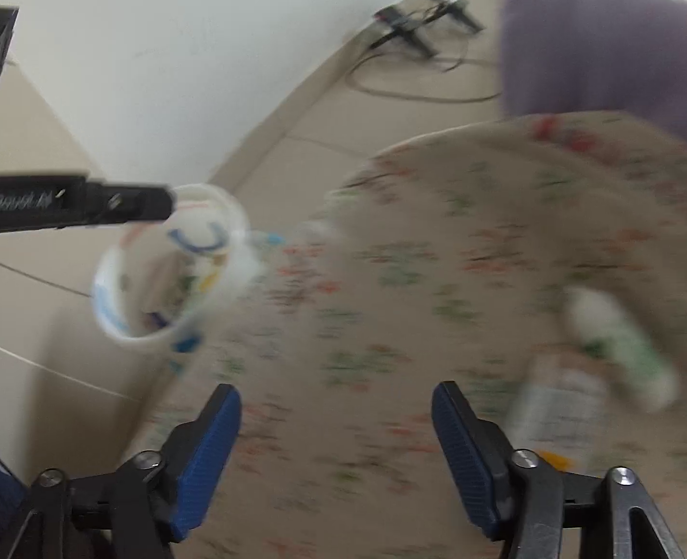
Which is at a greater distance from the camera, the spot at x=219, y=428 or the spot at x=153, y=345?

spot at x=153, y=345

